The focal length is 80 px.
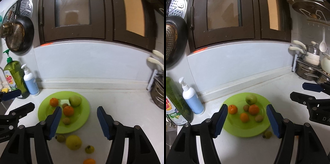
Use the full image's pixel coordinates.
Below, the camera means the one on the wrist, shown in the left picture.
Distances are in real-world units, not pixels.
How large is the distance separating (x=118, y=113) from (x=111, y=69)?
0.735 feet

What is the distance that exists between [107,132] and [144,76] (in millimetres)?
509

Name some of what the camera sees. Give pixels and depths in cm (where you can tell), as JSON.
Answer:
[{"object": "pump bottle", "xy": [31, 83], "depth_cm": 33.7}, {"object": "orange", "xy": [89, 161]}, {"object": "small greenish fruit", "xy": [60, 138], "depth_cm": 19.1}, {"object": "yellow lemon", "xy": [73, 142], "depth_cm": 16.7}, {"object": "white counter", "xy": [122, 107], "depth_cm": 32.0}, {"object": "green plate", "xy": [83, 121], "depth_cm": 25.3}]

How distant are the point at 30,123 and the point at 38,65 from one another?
302mm

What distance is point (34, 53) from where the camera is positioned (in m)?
0.34

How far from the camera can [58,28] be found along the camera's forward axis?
0.33 m

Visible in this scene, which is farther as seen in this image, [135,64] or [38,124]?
[135,64]

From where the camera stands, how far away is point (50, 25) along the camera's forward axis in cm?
31.7

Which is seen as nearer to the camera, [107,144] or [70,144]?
[70,144]

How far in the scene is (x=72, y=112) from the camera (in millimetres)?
273

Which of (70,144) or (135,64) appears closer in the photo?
(70,144)

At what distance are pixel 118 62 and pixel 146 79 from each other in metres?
0.27

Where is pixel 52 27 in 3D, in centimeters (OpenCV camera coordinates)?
(-15.3, -30.0, 32.5)

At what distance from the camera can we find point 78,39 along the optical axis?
36.2 centimetres

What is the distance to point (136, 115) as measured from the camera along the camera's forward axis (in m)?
0.27

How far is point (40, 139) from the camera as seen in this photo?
0.05 m

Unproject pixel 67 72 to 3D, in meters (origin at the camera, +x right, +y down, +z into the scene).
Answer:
(-0.076, -0.052, 0.402)

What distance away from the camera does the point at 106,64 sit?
0.37 m
